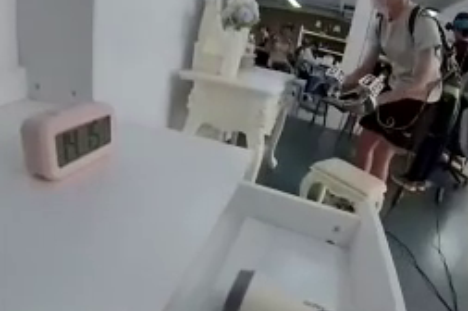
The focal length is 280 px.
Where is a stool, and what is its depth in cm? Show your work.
Position in the image: (332, 178)
Edge pixels: (305, 177), (386, 188)
Size in pixels = sqrt((386 - 305)^2 + (188 - 177)^2) = 82 px
Actual size: about 42.8 cm
Depth = focal length * actual size / size in pixels = 280 * 42.8 / 82 = 146.1 cm
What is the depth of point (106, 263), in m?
0.233
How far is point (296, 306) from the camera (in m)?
0.277
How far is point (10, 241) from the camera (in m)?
0.229
